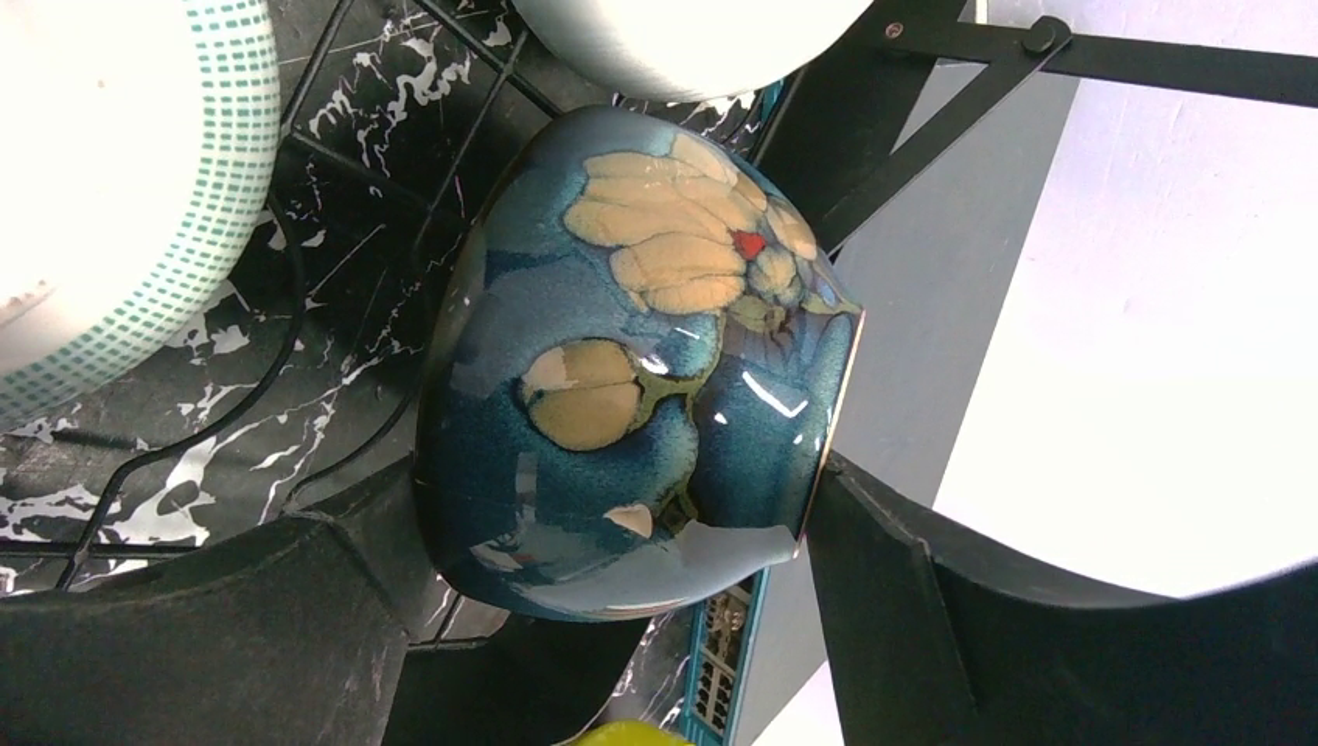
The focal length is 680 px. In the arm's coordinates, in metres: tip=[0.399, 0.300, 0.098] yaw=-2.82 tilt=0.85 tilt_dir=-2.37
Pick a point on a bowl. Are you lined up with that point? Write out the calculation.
Bowl: pixel (647, 330)
Going straight down, the gripper lands at: (624, 459)
Gap right in the picture ≈ -0.012 m (as if seen from straight overhead; perspective puts the point's pixel right of the landing spot)
Gap up in the picture ≈ 0.043 m
Picture right, in the arm's axes = (cos(yaw), sin(yaw)) = (cos(-2.82), sin(-2.82)) = (-0.949, -0.316)
Picture up, in the arm's axes = (-sin(yaw), cos(yaw)) = (0.316, -0.949)
Move = gap right × picture right + gap up × picture up = -0.012 × (-0.949, -0.316) + 0.043 × (0.316, -0.949) = (0.025, -0.037) m
Target = tip + move = (0.399, 0.300) + (0.025, -0.037) = (0.424, 0.263) m
Distance to move = √(0.025² + (-0.037)²) = 0.045 m
Lined up (within 0.02 m)? 0.045 ≥ 0.02, so no
